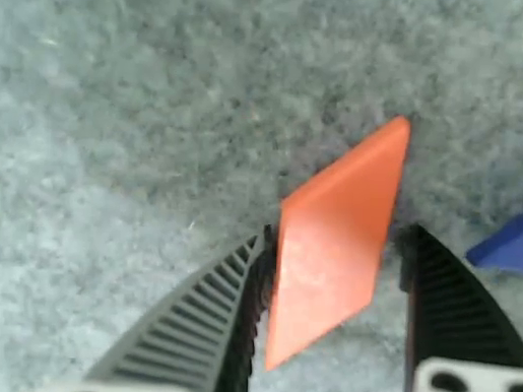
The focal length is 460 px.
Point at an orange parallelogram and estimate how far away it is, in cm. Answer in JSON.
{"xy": [335, 220], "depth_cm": 10.1}
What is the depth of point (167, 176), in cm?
10.5
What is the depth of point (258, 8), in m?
0.09
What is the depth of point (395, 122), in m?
0.10
